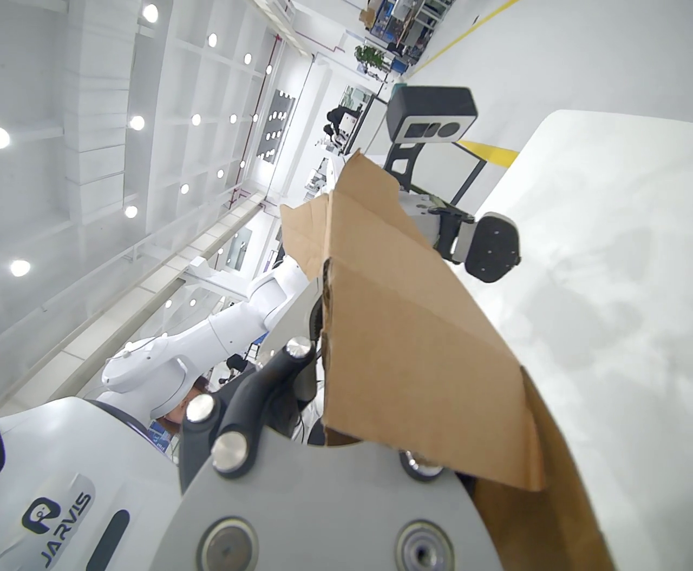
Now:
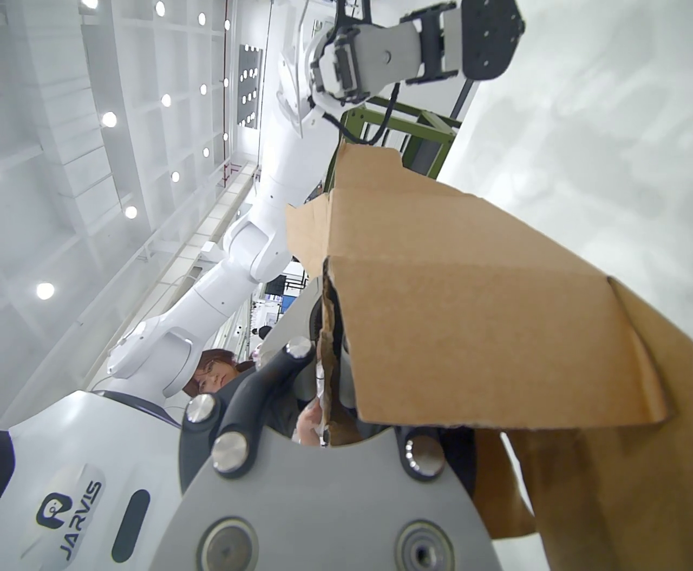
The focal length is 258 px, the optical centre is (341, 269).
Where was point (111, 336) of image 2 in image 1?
[71, 330]
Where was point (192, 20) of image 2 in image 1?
[238, 57]
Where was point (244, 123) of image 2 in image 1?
[263, 156]
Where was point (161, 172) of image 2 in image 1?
[172, 182]
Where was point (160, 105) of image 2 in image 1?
[189, 122]
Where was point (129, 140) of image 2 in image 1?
[150, 146]
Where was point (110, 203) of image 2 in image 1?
[113, 198]
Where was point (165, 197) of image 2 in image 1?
[169, 205]
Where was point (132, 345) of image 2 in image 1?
[138, 363]
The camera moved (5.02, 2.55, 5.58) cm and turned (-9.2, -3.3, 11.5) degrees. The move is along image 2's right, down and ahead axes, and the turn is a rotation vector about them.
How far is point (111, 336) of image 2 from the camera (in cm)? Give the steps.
Match in image 1: (71, 330)
Lens distortion: too large to triangulate
Depth ≈ 402.0 cm
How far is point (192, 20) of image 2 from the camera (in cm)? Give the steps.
Match in image 1: (238, 57)
Lens distortion: too large to triangulate
Depth ≈ 408.3 cm
